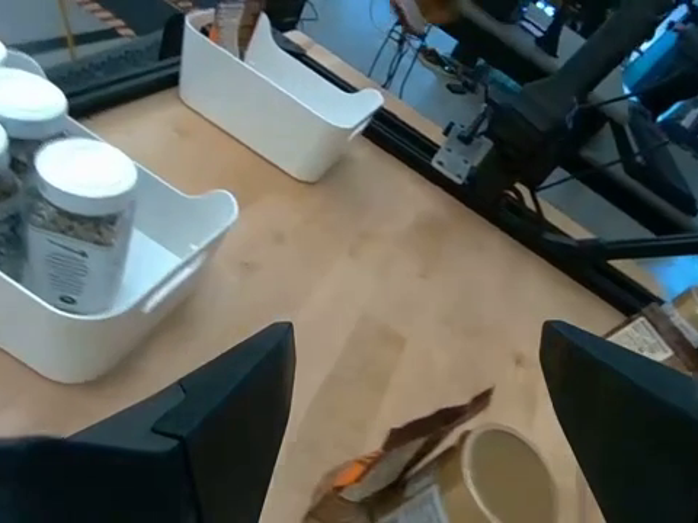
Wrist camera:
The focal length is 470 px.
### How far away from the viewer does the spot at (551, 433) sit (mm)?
Approx. 420 mm

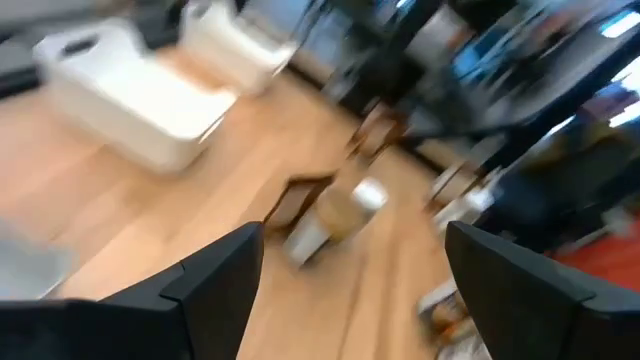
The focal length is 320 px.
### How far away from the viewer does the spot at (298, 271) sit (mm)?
Approx. 426 mm

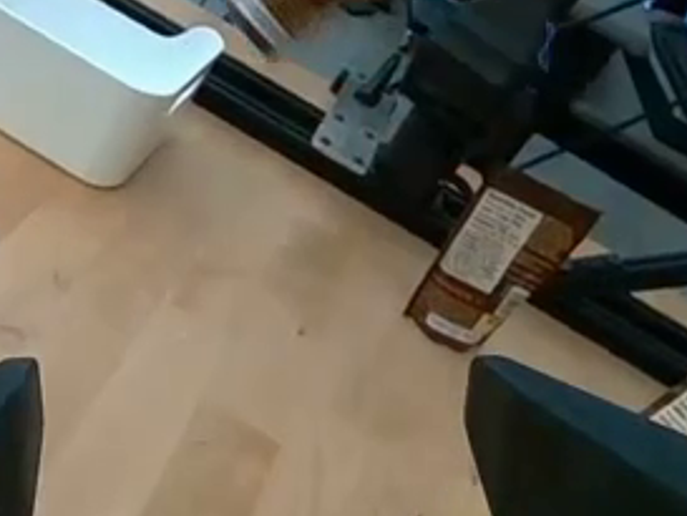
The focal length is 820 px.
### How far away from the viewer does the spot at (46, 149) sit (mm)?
Approx. 493 mm

